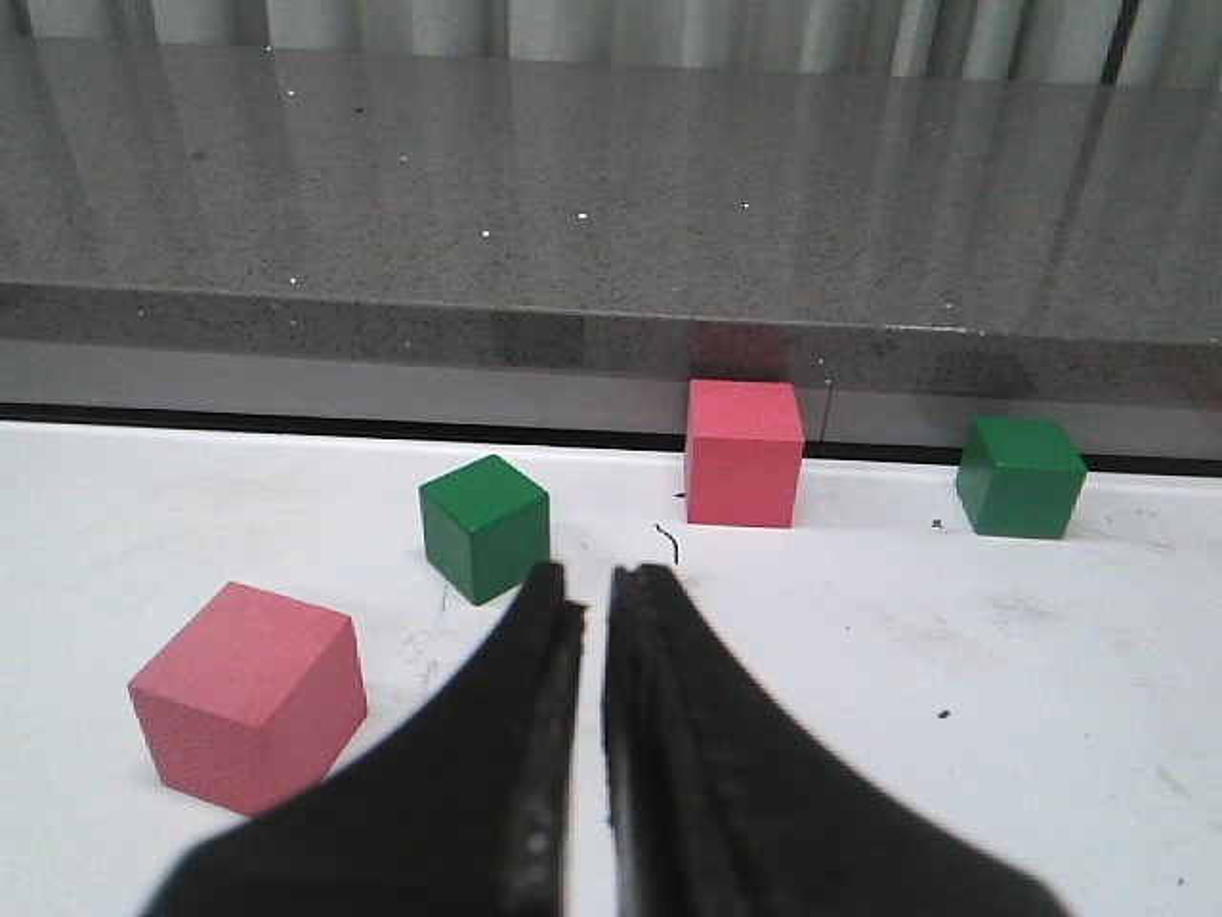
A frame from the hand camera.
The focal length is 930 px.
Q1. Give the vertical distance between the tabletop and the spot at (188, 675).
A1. 6.0 cm

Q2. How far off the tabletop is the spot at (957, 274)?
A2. 9.4 cm

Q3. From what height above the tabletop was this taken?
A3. 33.5 cm

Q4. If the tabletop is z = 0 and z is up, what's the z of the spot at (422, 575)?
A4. 0.0 cm

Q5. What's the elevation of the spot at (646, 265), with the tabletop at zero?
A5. 9.4 cm

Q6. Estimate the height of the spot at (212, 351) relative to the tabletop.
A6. 5.4 cm

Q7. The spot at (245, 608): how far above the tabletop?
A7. 6.0 cm

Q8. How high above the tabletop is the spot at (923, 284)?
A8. 9.4 cm

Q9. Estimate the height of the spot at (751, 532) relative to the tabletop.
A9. 0.0 cm

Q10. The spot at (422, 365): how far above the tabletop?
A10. 5.1 cm

